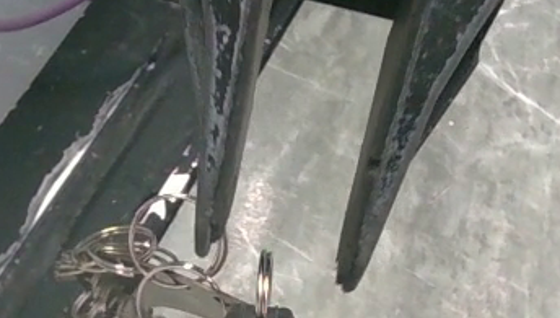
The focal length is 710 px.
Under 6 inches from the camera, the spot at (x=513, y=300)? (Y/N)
N

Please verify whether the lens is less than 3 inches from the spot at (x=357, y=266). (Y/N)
N

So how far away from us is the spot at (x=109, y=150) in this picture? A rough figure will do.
16 inches

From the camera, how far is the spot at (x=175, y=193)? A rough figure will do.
16 inches

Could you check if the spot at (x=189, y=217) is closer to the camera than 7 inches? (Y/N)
N

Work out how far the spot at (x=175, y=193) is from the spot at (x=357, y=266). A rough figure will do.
10 inches

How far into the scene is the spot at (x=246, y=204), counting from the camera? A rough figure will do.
15 inches

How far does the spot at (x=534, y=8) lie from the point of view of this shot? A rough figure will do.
18 inches

